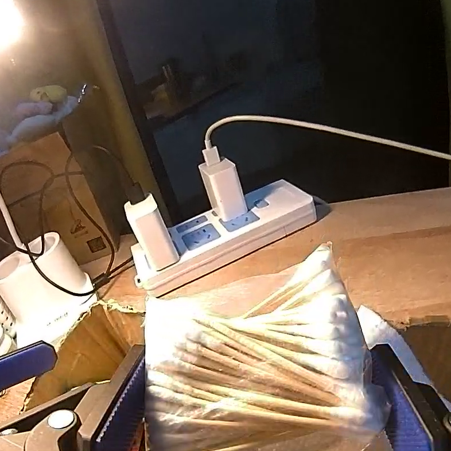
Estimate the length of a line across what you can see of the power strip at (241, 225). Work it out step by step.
True span ≈ 19.2 cm
Endpoints: (135, 276), (309, 194)
Span in the image = √((309 − 135)² + (276 − 194)²) = 192 px
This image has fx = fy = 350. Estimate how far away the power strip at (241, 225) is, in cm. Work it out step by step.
Distance = focal length × true span ÷ span in the image = 350 × 19.2 ÷ 192 = 35.0 cm
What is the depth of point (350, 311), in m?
0.107
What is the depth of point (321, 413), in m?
0.089
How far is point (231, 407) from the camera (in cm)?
9.1
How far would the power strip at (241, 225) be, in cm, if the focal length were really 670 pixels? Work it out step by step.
Distance = focal length × true span ÷ span in the image = 670 × 19.2 ÷ 192 = 67.0 cm
